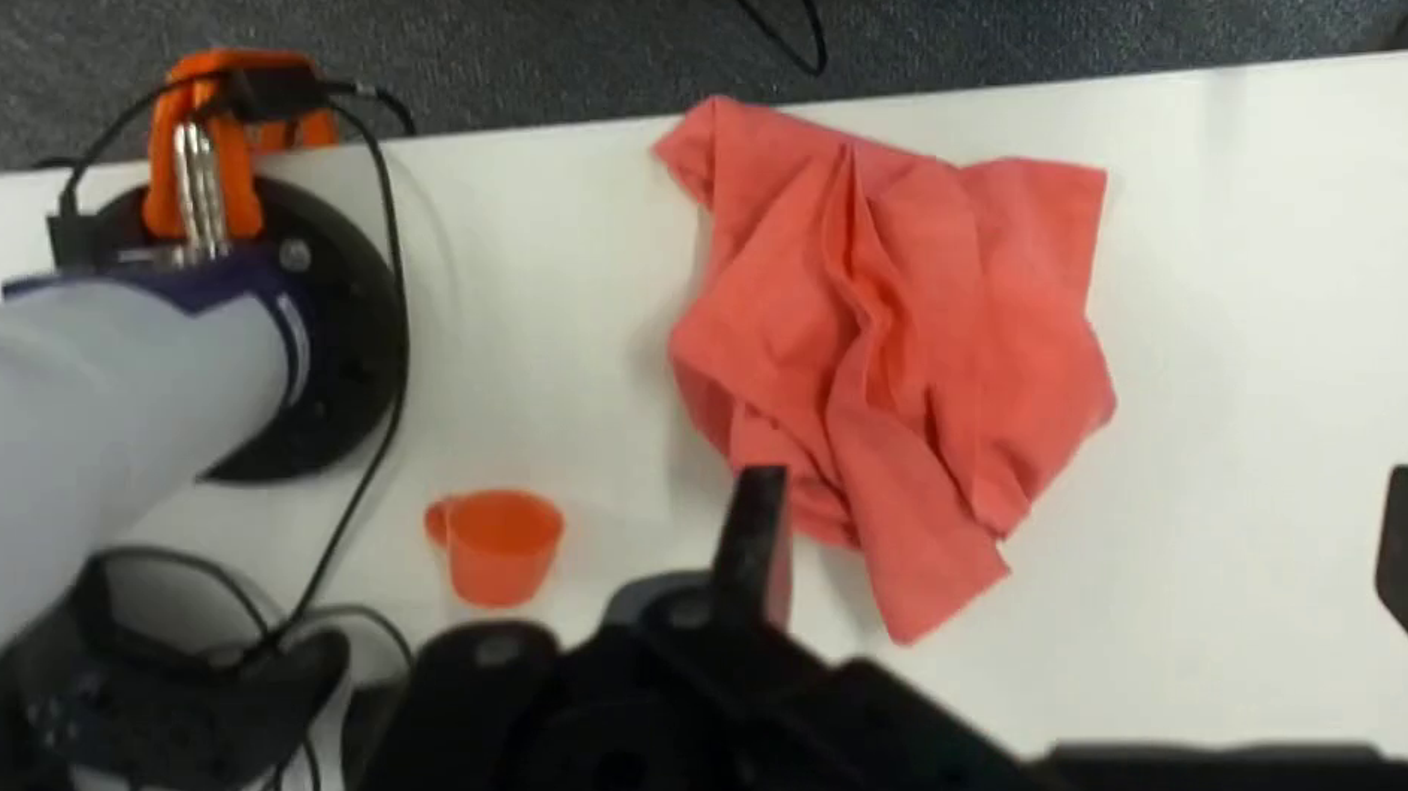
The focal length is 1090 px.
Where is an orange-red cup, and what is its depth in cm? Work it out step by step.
Pixel: (502, 546)
Endpoints: (438, 549), (557, 549)
Apparent size = 557 - 438 = 119 px
Actual size: about 6.1 cm
Depth = focal length * actual size / apparent size = 1090 * 6.1 / 119 = 55.9 cm
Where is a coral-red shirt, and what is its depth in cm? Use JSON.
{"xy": [908, 315], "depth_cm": 48.7}
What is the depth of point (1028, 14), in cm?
133.8
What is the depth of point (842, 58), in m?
1.330
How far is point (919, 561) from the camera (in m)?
0.557
